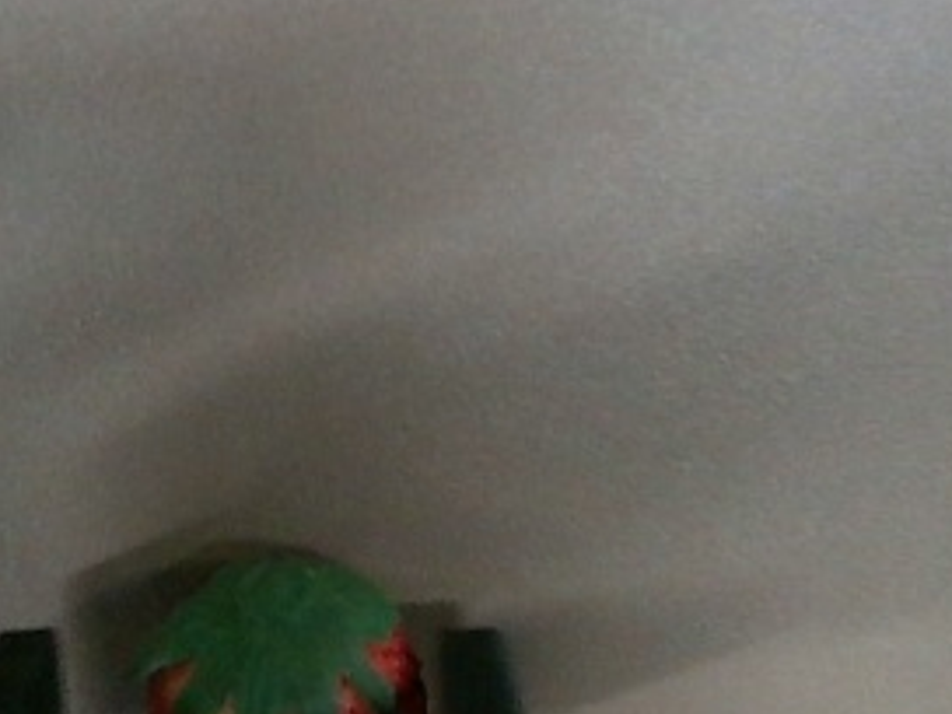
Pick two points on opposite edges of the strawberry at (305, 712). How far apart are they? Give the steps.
Real span ≈ 3.1 cm
Edges: (148, 712), (425, 712)
Span in the image = 425 - 148 = 277 px
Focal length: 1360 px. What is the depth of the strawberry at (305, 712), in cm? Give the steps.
Depth = focal length * real span / span in the image = 1360 * 3.1 / 277 = 15.2 cm
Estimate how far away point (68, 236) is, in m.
0.15
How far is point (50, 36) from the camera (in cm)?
14.4
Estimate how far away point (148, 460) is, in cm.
15.6
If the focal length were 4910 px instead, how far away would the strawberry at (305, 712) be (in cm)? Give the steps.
Depth = focal length * real span / span in the image = 4910 * 3.1 / 277 = 54.9 cm
